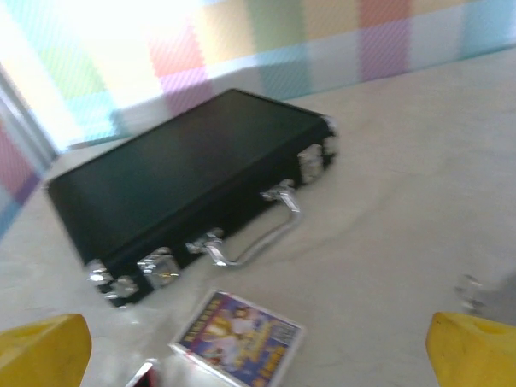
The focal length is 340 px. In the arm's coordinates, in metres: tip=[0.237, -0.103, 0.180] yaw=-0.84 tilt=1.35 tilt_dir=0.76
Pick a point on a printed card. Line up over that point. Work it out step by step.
Printed card: at (238, 343)
Spot straight below the gripper: below the image
Gap right in the image ≈ -0.037 m
Gap up in the image ≈ 0.080 m
Image right, in the arm's axes = (cos(yaw), sin(yaw)) = (cos(-0.84), sin(-0.84)) = (0.667, -0.745)
Image up, in the arm's axes = (-sin(yaw), cos(yaw)) = (0.745, 0.667)
Move = gap right × image right + gap up × image up = -0.037 × (0.667, -0.745) + 0.080 × (0.745, 0.667) = (0.035, 0.081) m
Goal = tip + move = (0.237, -0.103) + (0.035, 0.081) = (0.272, -0.022) m
Length of the move = √(0.035² + 0.081²) = 0.088 m
Lined up before the move (within 0.02 m)? 0.088 ≥ 0.02, so no
